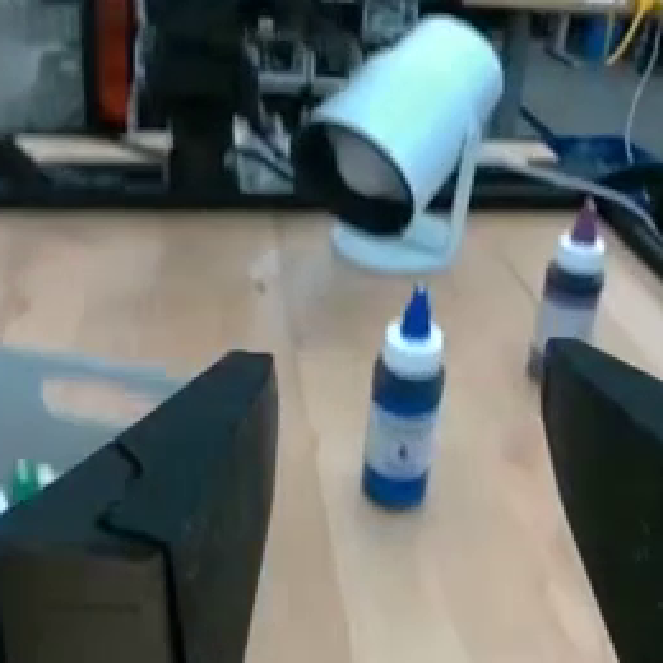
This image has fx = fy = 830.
* **farther of the white lamp and the bottle at (399, 444):** The white lamp.
* **estimated width of the bottle at (399, 444):** 30 mm.
* **the white lamp estimated length:** 181 mm.
